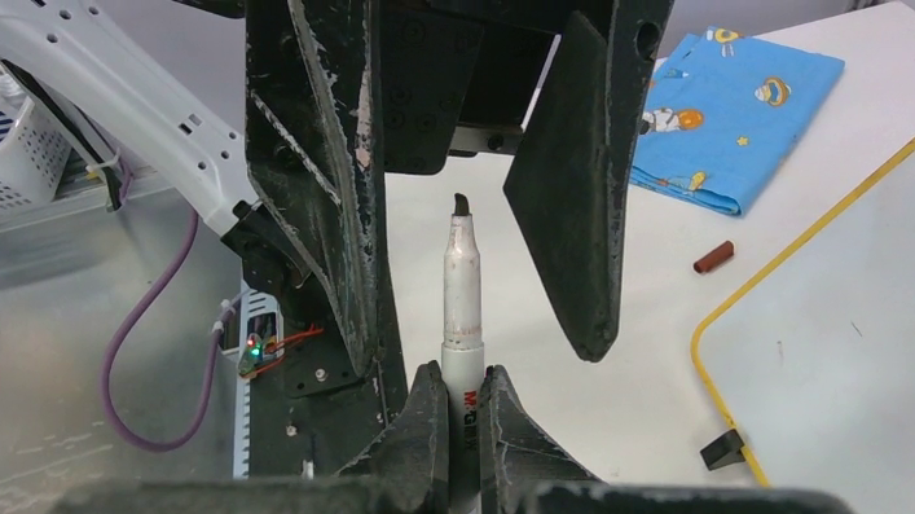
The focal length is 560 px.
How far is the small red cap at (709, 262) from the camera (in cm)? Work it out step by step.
Physical size ≈ 4.2 cm
Opposite edges: (696, 271), (733, 246)
Size in the image = √((733 − 696)² + (271 − 246)²) = 45 px
Distance = focal length × physical size ÷ size in the image = 560 × 4.2 ÷ 45 = 52.3 cm
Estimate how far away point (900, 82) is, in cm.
62.2
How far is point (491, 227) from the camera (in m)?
0.581
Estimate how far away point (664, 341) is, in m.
0.473
